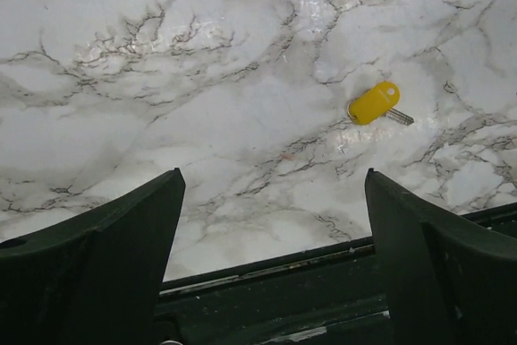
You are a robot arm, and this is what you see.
Q1. Would an arrow drawn from the gripper pointing away from the yellow tag at (380, 98) aim to the right or left?
A1. Left.

Q2. In a selfie-style mirrored version of this photo, is the yellow tag at (380, 98) on the left side?
A2. Yes.

